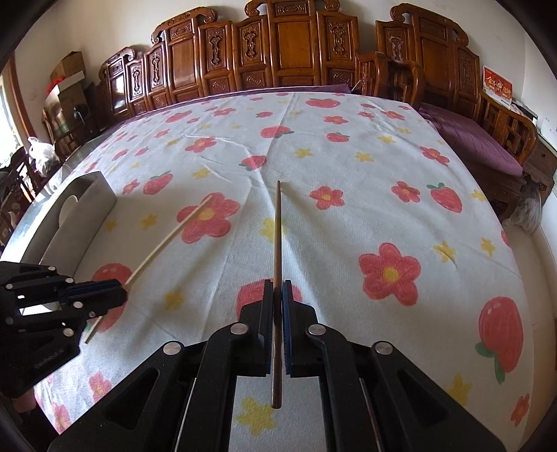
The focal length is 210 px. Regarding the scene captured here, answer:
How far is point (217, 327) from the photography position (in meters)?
0.138

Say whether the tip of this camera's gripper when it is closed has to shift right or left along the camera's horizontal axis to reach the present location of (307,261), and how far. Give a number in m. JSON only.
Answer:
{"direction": "right", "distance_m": 0.023}

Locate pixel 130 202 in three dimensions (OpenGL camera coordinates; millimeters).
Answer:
(-206, 45, -248)

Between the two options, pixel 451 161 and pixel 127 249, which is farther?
pixel 451 161

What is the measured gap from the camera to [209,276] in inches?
6.52

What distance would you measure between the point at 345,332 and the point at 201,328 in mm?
102

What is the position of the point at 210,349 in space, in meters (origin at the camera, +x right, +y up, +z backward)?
(-0.024, -0.041, -0.066)

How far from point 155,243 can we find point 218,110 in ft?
1.335

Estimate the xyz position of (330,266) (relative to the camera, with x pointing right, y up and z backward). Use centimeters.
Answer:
(4.1, -2.5, -16.1)

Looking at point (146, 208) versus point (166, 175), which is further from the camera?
point (166, 175)

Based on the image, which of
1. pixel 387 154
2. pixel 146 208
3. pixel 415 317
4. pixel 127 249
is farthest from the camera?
pixel 387 154

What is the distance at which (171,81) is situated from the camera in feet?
3.365

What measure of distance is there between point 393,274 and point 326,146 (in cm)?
20.1

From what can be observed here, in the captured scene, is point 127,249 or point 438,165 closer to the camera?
point 127,249

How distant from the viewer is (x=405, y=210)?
0.622 feet

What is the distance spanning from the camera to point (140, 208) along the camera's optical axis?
235 millimetres

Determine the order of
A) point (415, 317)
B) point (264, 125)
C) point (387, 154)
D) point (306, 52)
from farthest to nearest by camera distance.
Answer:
point (306, 52) → point (264, 125) → point (387, 154) → point (415, 317)

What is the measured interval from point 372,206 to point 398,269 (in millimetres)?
72

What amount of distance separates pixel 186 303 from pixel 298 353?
113 millimetres

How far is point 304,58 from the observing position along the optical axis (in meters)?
0.852

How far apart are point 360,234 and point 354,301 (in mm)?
62

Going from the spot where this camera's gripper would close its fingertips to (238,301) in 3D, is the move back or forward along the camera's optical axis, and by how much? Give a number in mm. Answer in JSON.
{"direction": "forward", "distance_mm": 21}

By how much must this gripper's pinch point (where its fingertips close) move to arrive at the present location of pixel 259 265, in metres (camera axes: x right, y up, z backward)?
(-0.015, 0.012, -0.039)

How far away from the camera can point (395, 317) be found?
12.8cm

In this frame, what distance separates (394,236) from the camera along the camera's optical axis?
171 millimetres

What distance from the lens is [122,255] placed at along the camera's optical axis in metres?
0.189

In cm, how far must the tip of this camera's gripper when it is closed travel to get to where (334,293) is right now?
4.4
